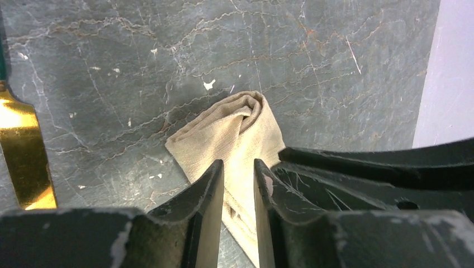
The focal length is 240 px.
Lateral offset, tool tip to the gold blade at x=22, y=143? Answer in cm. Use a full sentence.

The left/right gap between the gripper fingers and the gold blade at x=22, y=143 measures 10.5 cm to the left.

